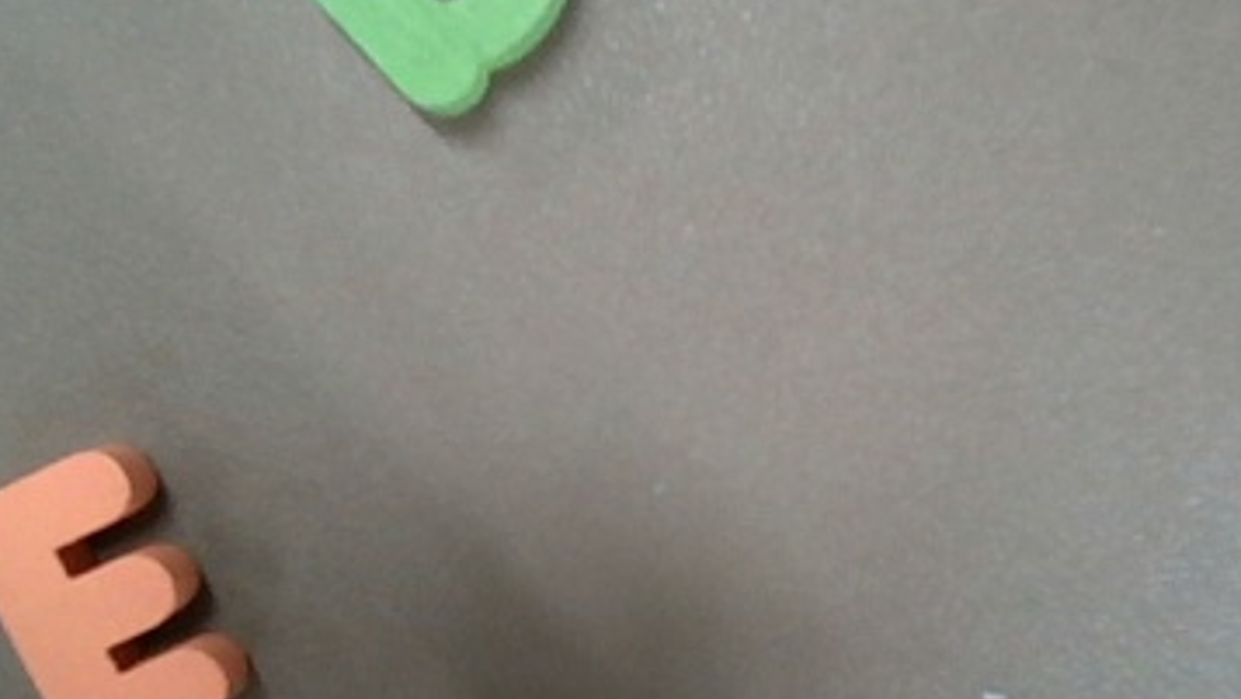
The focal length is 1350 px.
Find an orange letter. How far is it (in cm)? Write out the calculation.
Location: (71, 610)
Endpoints: (14, 649), (191, 560)
Apparent size = sqrt((191 - 14)**2 + (649 - 560)**2) = 198 px
Real size ~ 2.1 cm
Distance from the camera = focal length * real size / apparent size = 1350 * 2.1 / 198 = 14.3 cm
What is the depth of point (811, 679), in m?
0.151
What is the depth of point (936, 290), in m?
0.142
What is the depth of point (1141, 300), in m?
0.141
